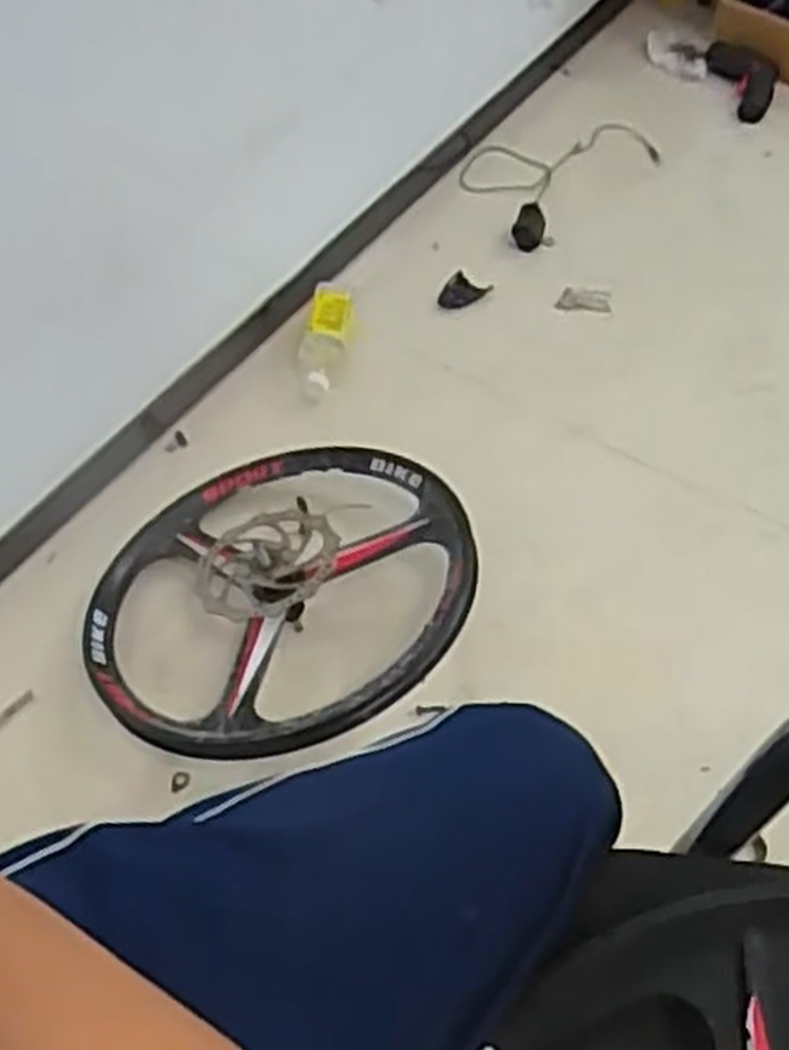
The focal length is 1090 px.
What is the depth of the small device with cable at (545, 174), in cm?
162.5
